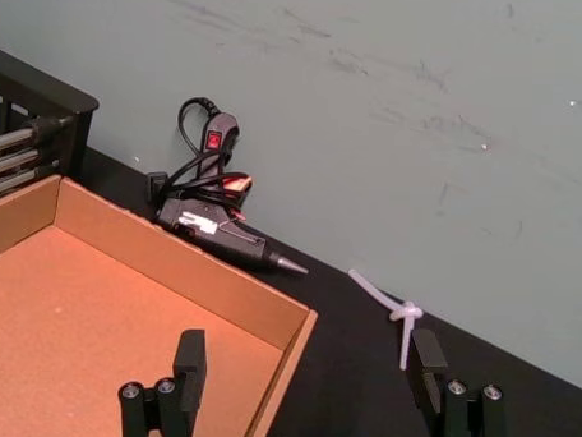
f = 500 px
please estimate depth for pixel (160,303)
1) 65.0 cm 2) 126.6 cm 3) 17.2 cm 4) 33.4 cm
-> 4
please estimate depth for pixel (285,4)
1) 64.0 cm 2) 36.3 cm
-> 2
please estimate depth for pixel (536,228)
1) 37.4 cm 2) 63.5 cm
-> 1
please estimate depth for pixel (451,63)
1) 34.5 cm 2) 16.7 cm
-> 1
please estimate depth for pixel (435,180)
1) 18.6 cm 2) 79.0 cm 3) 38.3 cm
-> 3
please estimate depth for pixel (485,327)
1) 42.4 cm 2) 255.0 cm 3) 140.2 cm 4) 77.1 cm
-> 1
